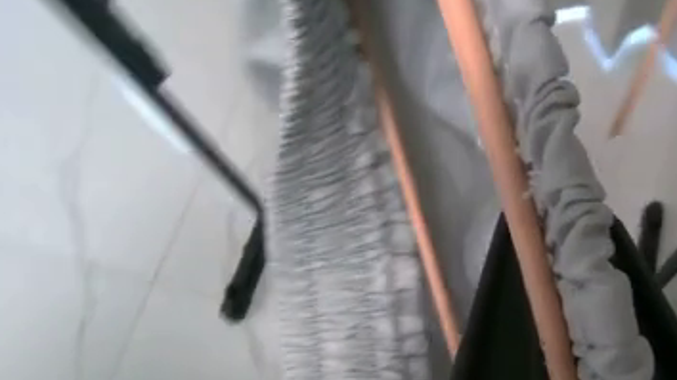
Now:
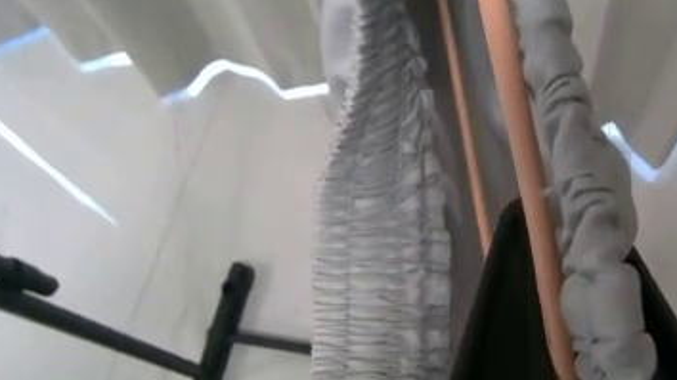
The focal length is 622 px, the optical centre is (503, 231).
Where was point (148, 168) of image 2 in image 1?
[223, 41]
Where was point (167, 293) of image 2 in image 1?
[236, 147]
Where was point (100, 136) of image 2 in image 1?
[182, 10]
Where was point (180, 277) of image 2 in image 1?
[248, 135]
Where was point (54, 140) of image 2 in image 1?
[141, 11]
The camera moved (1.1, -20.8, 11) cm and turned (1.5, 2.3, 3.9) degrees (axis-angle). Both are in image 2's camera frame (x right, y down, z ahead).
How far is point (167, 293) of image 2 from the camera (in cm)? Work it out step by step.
In image 1: (236, 147)
Lens distortion: small
With the camera's turn undone = (236, 147) rotated by (-1.5, -2.3, -3.9) degrees = (202, 182)
Disparity in y = 182 - 293 = -111 px
Pixels from centre = 182 - 231 = -49 px
Depth = (focal length × move down - pixels from centre × move ahead) / disparity = (622 × (-20.8) - (-49) × 11) / (-111) = (-12937.6 - (-539)) / (-111) = -12398.6 / (-111) = 111.7 cm
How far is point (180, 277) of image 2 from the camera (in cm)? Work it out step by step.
In image 1: (248, 135)
Lens distortion: small
With the camera's turn undone = (248, 135) rotated by (-1.5, -2.3, -3.9) degrees = (214, 169)
Disparity in y = 169 - 277 = -108 px
Pixels from centre = 169 - 231 = -62 px
Depth = (focal length × move down - pixels from centre × move ahead) / disparity = (622 × (-20.8) - (-62) × 11) / (-108) = (-12937.6 - (-682)) / (-108) = -12255.6 / (-108) = 113.5 cm
